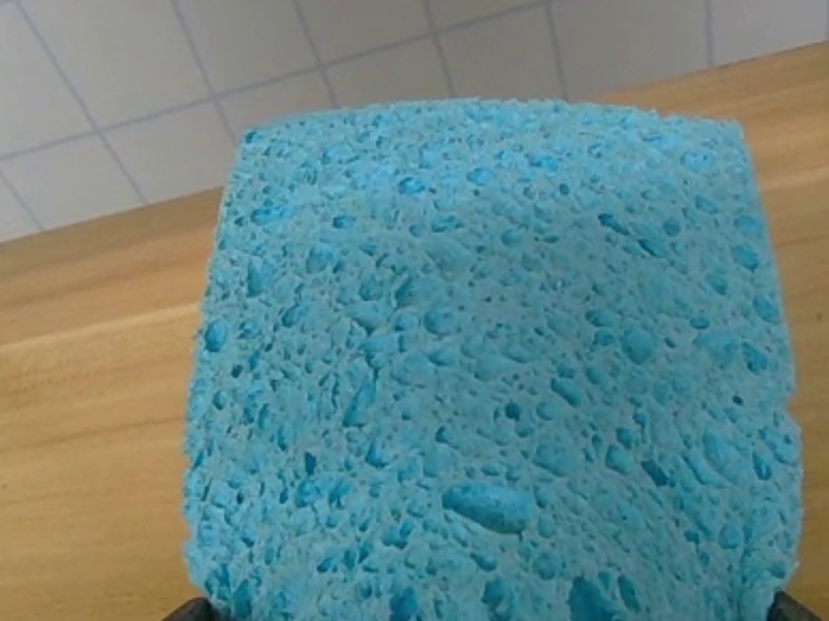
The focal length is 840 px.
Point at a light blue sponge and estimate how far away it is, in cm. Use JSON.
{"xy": [494, 487], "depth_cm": 8.5}
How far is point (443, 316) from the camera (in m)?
0.096
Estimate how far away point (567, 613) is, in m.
0.080
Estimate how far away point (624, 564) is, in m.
0.082
